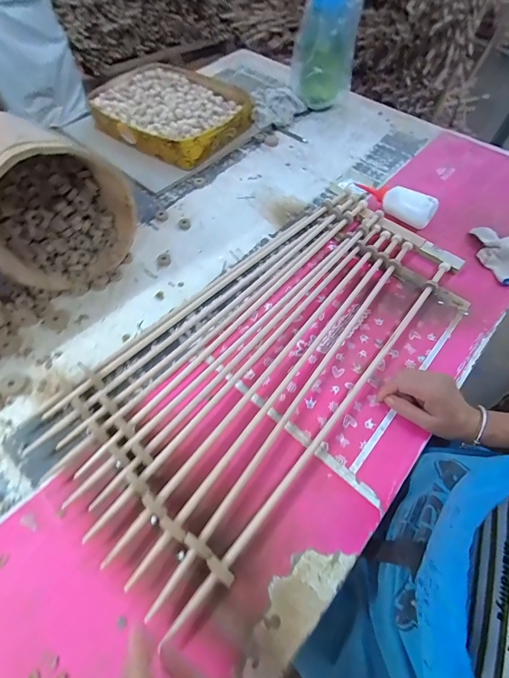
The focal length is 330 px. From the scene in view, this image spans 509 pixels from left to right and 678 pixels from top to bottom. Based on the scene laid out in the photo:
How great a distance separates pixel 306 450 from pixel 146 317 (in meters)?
0.343

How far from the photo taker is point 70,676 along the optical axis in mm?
335

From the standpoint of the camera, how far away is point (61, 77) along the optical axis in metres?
1.780

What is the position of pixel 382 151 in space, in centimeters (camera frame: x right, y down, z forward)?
(32.2, -47.1, 82.0)

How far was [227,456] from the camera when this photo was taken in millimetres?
458

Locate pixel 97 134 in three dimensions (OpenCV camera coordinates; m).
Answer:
(-0.398, -0.518, 0.827)

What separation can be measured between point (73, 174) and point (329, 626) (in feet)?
2.622

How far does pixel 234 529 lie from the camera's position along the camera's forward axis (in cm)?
40.3

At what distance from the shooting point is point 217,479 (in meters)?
0.440

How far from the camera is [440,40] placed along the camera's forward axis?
1060 millimetres

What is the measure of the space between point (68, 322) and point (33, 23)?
1957mm

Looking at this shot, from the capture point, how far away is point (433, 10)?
1.038 metres

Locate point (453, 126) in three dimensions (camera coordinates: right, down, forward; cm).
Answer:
(102.1, -108.7, 167.3)

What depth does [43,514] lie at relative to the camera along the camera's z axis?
0.402m

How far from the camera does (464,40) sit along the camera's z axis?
3.588 ft

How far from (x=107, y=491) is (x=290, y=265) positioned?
0.479 metres

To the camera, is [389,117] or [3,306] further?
[389,117]

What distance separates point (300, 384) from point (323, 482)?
0.143 metres

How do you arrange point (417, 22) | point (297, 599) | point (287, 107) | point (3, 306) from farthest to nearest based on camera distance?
point (417, 22)
point (287, 107)
point (3, 306)
point (297, 599)

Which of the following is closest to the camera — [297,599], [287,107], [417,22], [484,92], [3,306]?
[297,599]

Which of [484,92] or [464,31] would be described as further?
[484,92]

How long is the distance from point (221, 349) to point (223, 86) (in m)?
0.748

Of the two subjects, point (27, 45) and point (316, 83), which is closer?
point (316, 83)
